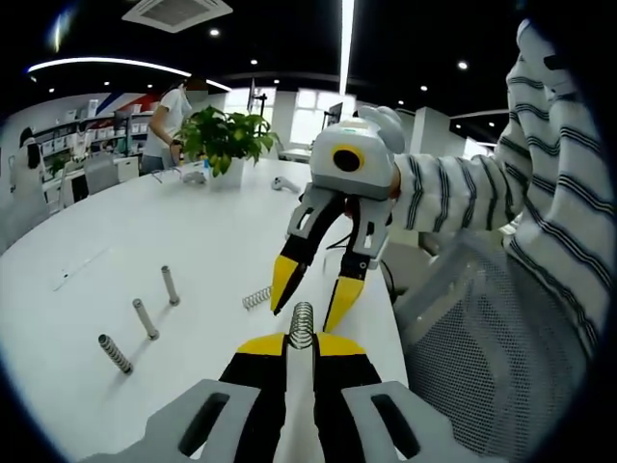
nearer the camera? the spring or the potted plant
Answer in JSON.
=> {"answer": "spring"}
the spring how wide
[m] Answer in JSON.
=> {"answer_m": 0.016}
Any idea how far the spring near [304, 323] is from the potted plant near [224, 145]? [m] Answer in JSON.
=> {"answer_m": 0.689}
